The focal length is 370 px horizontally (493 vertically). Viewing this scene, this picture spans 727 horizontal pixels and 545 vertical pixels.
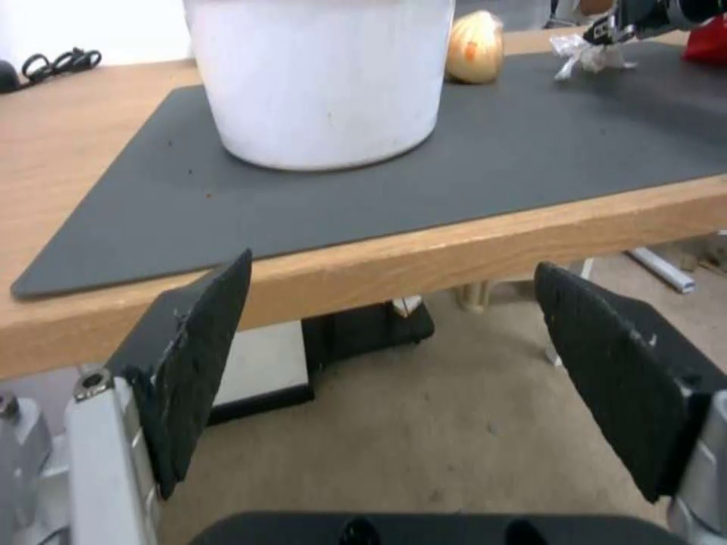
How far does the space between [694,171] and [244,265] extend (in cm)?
31.0

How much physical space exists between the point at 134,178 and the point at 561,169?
1.040 feet

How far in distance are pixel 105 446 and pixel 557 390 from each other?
49.62 inches

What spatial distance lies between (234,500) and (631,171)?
97.2 centimetres

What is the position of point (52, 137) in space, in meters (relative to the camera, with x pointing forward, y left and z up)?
(0.367, 0.309, 0.104)

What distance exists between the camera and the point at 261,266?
0.657 feet

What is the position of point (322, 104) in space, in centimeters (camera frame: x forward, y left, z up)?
(24.2, 2.5, 8.4)

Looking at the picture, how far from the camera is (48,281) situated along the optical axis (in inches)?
7.45

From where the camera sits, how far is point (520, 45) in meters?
0.642

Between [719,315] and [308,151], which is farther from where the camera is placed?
[719,315]

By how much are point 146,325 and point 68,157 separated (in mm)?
319

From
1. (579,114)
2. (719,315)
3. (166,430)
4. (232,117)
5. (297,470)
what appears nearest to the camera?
(166,430)

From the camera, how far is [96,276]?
192mm

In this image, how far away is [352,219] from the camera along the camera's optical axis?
226 millimetres

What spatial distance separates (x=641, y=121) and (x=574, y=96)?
0.256 feet

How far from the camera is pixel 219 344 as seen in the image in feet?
0.358

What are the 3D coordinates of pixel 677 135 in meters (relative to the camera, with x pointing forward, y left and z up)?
(0.306, -0.265, 0.088)

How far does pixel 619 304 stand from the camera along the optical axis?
9.4 cm

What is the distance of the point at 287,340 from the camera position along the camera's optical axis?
1068 millimetres

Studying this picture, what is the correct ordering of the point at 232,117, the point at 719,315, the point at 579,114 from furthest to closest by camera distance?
the point at 719,315, the point at 579,114, the point at 232,117

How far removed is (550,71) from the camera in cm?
49.1

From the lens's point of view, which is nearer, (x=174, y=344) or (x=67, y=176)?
(x=174, y=344)

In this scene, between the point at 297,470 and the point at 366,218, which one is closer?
the point at 366,218
